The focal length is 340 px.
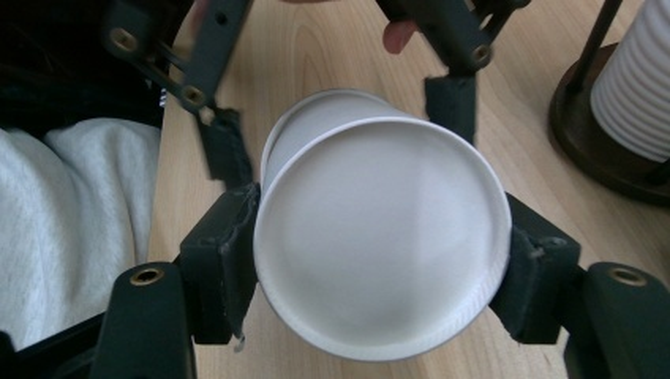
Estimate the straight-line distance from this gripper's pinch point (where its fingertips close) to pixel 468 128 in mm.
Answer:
51

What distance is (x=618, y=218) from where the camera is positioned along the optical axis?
0.170 metres

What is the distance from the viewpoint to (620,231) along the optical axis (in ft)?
0.550

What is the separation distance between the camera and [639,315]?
5.5 centimetres

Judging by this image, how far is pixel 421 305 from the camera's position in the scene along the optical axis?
0.255 ft

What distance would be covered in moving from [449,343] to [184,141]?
225mm

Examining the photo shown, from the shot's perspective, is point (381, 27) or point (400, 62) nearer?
point (400, 62)

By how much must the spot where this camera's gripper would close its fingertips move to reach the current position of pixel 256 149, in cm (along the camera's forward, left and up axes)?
(13.0, 6.3, 3.5)

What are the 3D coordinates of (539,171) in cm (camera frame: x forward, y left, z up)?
(19.0, -11.4, 1.0)

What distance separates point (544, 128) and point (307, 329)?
19.4 centimetres

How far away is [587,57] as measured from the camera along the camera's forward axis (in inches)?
6.91

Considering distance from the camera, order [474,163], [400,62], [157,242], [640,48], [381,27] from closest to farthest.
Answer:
1. [474,163]
2. [640,48]
3. [157,242]
4. [400,62]
5. [381,27]

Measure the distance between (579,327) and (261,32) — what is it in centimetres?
31.0

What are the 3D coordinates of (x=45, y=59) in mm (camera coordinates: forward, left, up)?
(269, 228, 103)

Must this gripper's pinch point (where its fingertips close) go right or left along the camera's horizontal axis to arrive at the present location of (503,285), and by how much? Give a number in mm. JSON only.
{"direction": "right", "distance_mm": 31}

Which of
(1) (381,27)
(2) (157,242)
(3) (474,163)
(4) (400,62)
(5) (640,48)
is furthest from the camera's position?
(1) (381,27)

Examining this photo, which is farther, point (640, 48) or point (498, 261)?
point (640, 48)

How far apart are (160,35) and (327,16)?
220mm

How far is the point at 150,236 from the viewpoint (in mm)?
228

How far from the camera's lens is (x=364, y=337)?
77mm

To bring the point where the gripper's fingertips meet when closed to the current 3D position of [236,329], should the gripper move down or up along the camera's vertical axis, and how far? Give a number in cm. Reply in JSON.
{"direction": "down", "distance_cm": 2.4}

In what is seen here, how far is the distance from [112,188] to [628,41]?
30.8cm

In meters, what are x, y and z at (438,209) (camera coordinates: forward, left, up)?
(0.074, -0.022, -0.004)

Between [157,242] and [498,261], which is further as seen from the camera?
[157,242]

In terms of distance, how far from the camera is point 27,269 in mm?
182

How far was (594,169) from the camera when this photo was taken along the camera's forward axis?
0.176m

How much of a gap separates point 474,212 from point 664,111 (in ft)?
0.461
